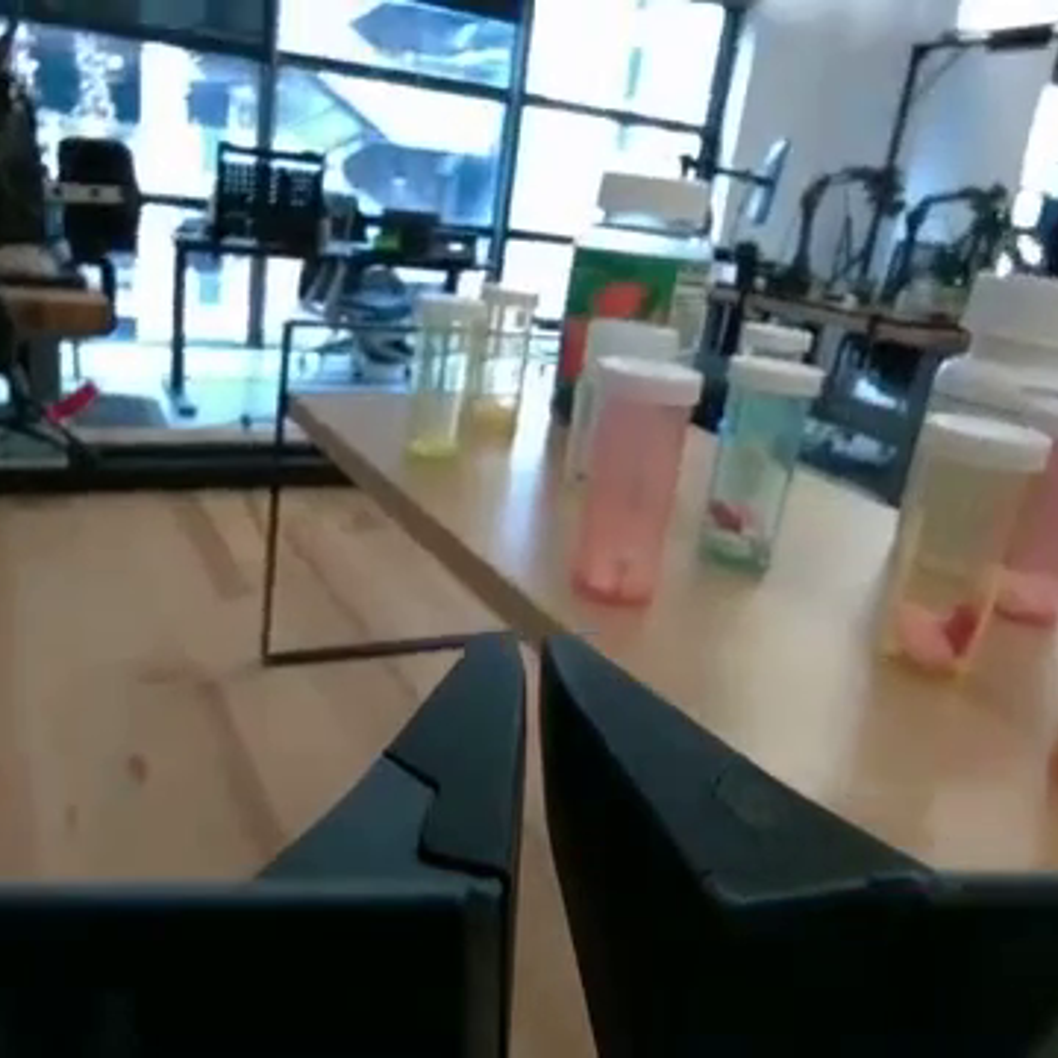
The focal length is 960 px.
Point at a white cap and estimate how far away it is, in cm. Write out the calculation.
Location: (983, 442)
Endpoints: (924, 429), (1047, 457)
Span in pixels = sqrt((1047 - 924)**2 + (457 - 429)**2) = 126 px
Physical span ~ 2.6 cm
Distance from the camera = focal length * physical span / span in pixels = 960 * 2.6 / 126 = 19.8 cm
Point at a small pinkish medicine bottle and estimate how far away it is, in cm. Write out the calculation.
Location: (650, 386)
Endpoints: (613, 600), (654, 363)
Span in pixels = sqrt((654 - 613)**2 + (600 - 363)**2) = 241 px
Physical span ~ 6.1 cm
Distance from the camera = focal length * physical span / span in pixels = 960 * 6.1 / 241 = 24.3 cm
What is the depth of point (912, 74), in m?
4.333
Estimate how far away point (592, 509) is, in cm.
24.7
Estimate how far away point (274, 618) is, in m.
0.549
